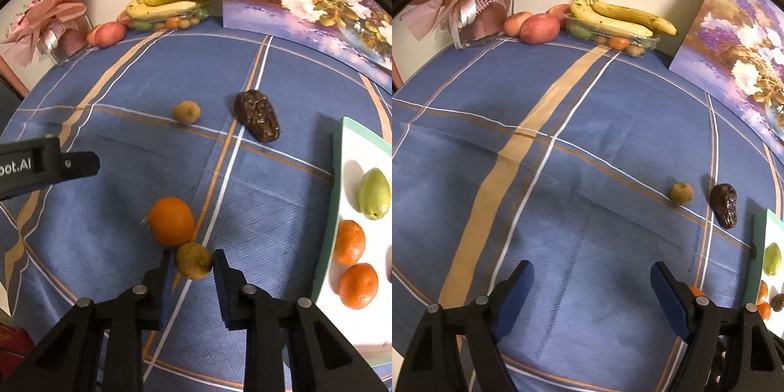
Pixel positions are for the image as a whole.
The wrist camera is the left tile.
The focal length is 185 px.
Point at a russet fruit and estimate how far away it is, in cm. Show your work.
Location: (193, 261)
Edge pixels: (192, 242), (195, 280)
Apparent size = √((195 − 192)² + (280 − 242)²) = 38 px
Actual size ≈ 2.6 cm
Depth = focal length × actual size / apparent size = 185 × 2.6 / 38 = 12.7 cm
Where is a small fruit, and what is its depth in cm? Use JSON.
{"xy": [187, 112], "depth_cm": 16.3}
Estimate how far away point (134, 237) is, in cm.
15.3
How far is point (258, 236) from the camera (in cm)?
13.9
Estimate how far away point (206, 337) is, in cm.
12.2
